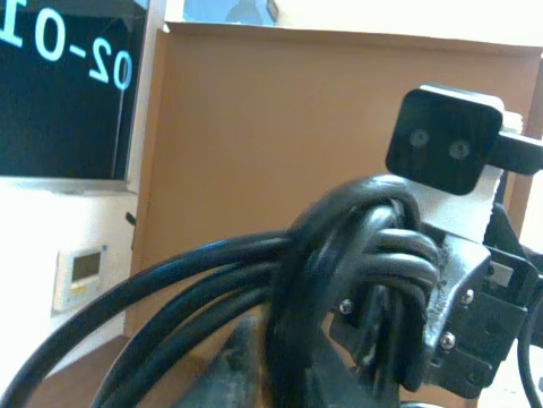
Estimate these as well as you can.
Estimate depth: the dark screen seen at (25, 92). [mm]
~662 millimeters
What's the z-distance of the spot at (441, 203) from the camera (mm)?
~177 millimeters
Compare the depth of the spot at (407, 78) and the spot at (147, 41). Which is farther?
The spot at (147, 41)
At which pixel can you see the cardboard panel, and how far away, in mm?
(296, 125), 834 millimeters
